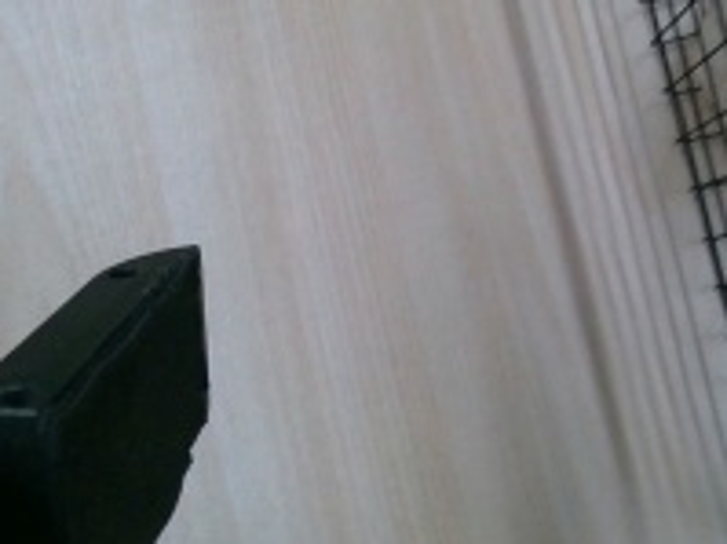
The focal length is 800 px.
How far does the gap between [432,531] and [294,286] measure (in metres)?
0.073

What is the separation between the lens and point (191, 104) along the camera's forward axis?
0.703 feet

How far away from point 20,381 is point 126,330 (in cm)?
1.2

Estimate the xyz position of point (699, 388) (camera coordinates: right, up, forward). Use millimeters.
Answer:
(88, -31, 204)

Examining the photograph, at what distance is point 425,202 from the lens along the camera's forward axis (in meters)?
0.210

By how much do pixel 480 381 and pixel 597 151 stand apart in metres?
0.069

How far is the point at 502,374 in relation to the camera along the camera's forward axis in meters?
0.207

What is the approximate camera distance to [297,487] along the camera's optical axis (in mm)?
209

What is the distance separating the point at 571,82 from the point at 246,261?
9.9cm

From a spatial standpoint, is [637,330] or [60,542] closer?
[60,542]

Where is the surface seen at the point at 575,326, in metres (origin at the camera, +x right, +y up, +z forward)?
(0.056, -0.014, 0.206)

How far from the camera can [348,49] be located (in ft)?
0.697

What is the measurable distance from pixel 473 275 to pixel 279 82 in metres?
0.073

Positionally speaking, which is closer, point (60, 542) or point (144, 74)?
point (60, 542)

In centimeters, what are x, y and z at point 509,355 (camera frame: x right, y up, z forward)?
(3.9, -2.2, 20.7)

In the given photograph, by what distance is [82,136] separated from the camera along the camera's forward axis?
0.216 m

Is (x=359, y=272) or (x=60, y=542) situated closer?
(x=60, y=542)

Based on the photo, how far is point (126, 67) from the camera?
216 mm

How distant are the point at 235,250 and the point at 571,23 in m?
0.109

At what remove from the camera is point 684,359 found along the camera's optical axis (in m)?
0.204

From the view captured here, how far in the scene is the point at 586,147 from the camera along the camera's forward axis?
0.680ft
